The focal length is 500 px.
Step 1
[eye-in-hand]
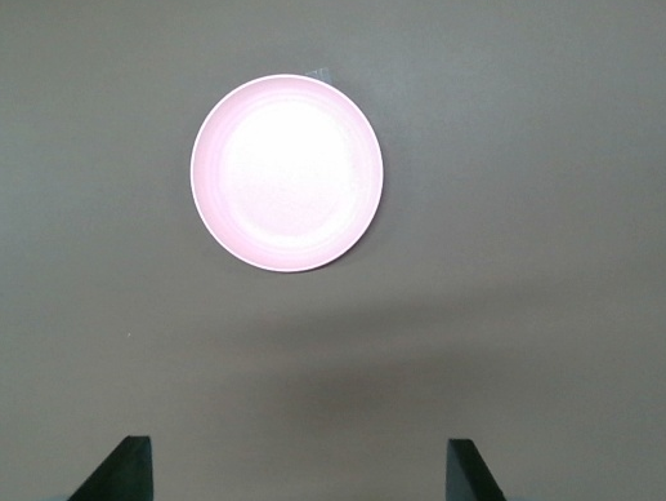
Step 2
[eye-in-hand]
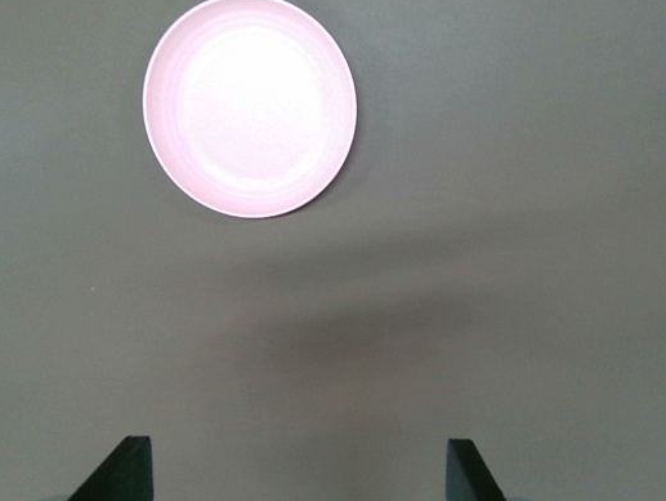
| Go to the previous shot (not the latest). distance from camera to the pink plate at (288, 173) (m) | 0.52 |
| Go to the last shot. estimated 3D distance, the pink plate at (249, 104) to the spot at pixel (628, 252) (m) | 0.40 |
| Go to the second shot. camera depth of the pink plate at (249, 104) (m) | 0.47 |
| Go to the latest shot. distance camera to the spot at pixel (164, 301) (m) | 0.53 |
